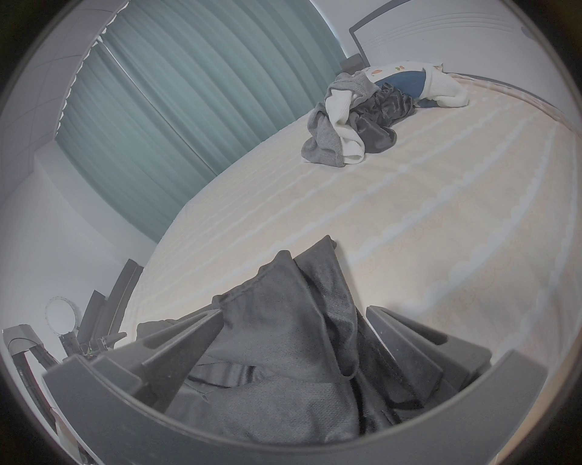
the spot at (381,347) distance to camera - 94 mm
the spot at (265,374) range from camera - 111 mm
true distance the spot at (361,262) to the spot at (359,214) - 67 mm
